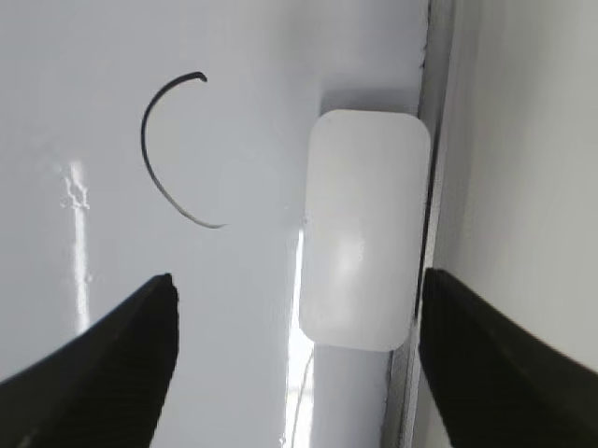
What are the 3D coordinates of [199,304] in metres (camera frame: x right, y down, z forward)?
(-0.066, 0.064, 0.299)

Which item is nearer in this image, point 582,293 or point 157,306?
point 157,306

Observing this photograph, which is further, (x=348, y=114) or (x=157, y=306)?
(x=348, y=114)

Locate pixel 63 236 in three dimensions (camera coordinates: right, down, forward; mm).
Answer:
(-155, 19, 301)

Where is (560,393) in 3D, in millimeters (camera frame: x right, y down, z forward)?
(39, 28, 69)

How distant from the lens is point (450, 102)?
10.11 inches

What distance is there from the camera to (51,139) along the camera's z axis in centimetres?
28.8

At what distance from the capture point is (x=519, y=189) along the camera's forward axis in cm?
26.4

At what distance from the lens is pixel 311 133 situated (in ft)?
0.875

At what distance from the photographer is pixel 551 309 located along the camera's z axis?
0.904ft

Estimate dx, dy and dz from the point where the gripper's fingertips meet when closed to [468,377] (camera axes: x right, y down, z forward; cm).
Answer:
(3.5, 0.9, -2.8)

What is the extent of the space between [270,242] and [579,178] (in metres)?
0.181

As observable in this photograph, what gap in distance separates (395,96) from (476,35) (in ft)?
0.172

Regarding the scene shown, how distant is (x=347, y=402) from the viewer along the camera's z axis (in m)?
0.298

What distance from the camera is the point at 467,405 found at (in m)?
0.094

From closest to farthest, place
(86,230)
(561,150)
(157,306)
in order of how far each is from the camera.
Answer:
(157,306) → (561,150) → (86,230)

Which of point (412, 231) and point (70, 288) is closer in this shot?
point (412, 231)

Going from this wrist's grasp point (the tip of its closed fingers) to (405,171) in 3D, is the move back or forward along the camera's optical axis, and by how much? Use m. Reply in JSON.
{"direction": "forward", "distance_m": 0.139}

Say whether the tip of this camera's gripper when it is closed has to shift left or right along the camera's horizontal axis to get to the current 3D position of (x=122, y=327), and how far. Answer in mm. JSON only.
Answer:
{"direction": "left", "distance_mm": 33}

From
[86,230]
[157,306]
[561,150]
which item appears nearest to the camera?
[157,306]

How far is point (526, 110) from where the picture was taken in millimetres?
254

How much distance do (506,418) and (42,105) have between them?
29.9 cm

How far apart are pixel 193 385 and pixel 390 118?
0.217 m

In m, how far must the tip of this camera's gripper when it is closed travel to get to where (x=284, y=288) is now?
0.171

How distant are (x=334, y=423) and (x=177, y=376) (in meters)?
0.110

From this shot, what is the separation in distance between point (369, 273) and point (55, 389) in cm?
22.5

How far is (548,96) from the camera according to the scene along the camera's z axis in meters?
0.251
